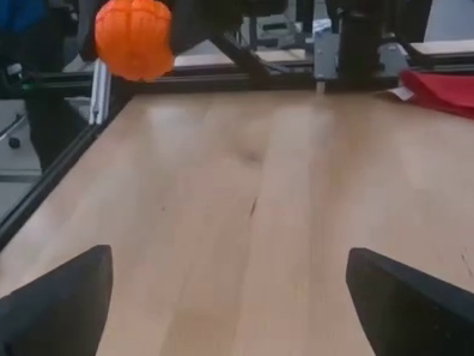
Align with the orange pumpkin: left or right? left
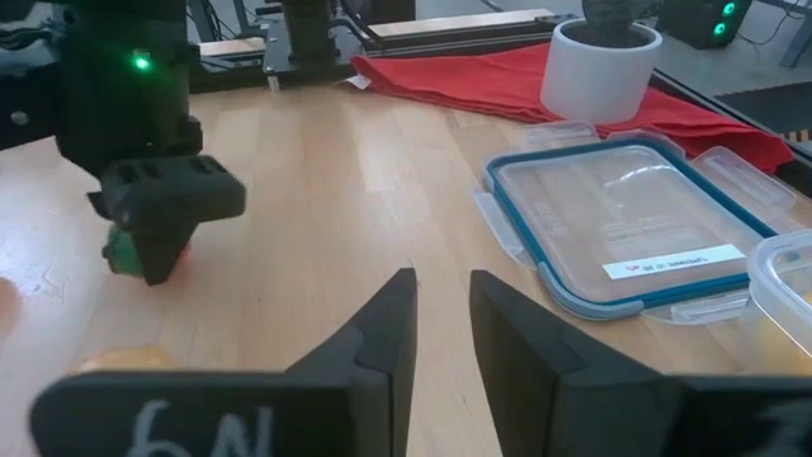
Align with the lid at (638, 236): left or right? right
